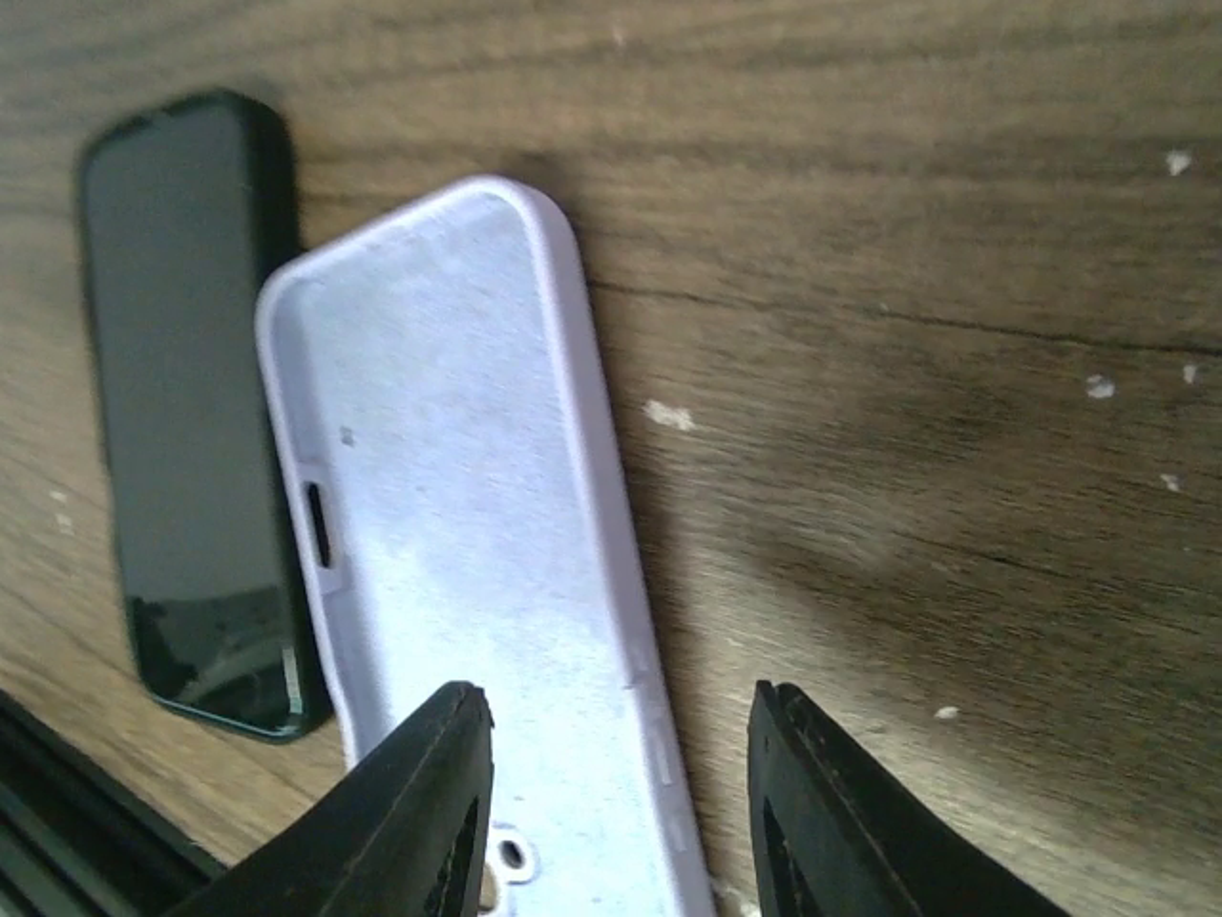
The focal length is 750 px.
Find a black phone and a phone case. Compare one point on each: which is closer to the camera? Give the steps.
Black phone: at (188, 199), depth ≈ 16.9 cm
Phone case: at (430, 352), depth ≈ 14.8 cm
Comparison: 14.8 < 16.9
Answer: phone case
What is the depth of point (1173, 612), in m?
0.09
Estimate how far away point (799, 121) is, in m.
0.11
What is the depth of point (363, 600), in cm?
16.6
